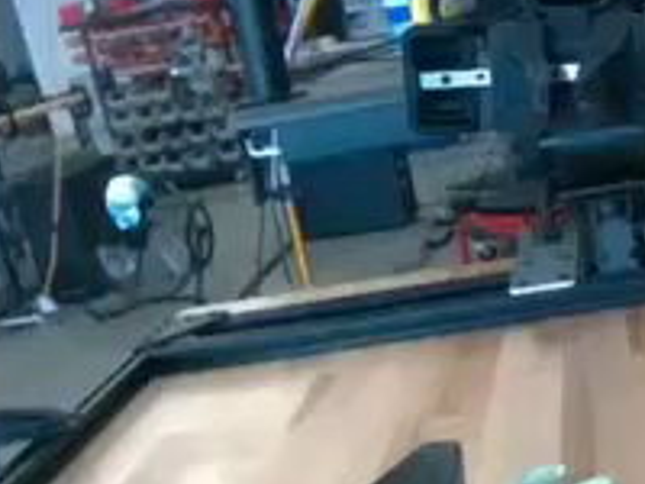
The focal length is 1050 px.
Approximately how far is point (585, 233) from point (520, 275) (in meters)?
0.055

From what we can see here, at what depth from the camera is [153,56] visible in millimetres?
4371

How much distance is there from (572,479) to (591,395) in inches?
3.46

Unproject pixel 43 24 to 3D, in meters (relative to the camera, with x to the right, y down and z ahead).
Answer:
(-1.086, -0.869, 4.573)

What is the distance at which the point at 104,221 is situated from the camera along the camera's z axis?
4193 millimetres

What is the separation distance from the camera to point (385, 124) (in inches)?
42.35

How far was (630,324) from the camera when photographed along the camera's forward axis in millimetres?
642

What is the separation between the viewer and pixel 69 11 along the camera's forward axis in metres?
4.568

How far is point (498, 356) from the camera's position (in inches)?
25.10

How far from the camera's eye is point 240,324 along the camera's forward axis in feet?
2.688

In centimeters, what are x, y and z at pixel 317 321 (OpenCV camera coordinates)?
(0.0, 5.9, 78.1)

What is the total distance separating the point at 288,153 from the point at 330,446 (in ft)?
1.894

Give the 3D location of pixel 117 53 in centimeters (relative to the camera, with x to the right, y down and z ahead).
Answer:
(-76.7, -73.1, 437.8)

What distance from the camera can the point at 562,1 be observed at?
544 mm

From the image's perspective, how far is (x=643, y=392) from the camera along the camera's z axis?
1.788ft
